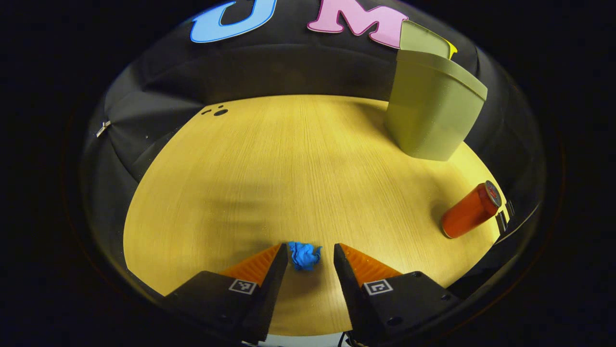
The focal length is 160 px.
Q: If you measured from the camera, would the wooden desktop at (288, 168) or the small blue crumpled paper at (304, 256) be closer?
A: the small blue crumpled paper
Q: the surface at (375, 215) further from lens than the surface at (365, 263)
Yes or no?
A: yes
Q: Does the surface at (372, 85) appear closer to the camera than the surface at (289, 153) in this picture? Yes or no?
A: no
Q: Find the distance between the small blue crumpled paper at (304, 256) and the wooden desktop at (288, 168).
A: 15.4 cm
